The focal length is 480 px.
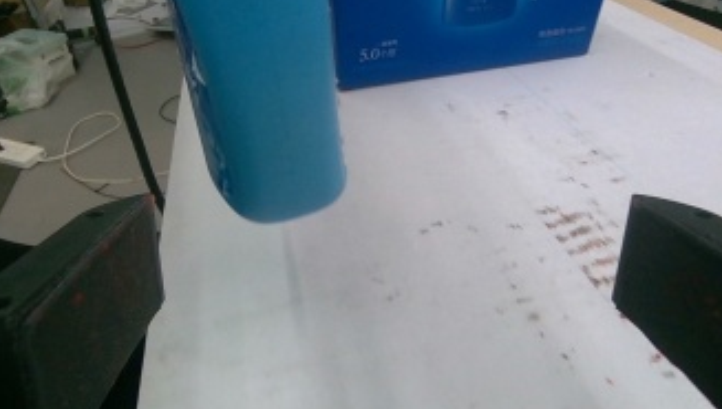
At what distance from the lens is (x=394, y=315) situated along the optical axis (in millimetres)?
254

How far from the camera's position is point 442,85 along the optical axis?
0.45 meters

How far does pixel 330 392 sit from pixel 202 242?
0.13m

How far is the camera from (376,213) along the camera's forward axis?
316 mm

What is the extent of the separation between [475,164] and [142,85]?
8.264 feet

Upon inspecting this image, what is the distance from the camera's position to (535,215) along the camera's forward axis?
0.30 meters

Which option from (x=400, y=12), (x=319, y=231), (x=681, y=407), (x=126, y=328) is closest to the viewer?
(x=126, y=328)

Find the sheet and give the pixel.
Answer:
(537,217)

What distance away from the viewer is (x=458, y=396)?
0.718ft

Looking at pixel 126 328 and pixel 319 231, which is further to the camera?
pixel 319 231

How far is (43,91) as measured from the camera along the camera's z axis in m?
2.62

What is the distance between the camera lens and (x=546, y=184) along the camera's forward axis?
32.9 centimetres

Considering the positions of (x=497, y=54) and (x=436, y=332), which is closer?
(x=436, y=332)

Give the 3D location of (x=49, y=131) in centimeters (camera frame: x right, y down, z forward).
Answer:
(-146.8, -34.3, 218.2)

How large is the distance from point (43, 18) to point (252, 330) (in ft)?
13.44

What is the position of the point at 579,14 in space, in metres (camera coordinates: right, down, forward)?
(0.207, -0.180, 0.453)

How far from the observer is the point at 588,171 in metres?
0.34

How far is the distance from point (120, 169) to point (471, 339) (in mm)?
1952
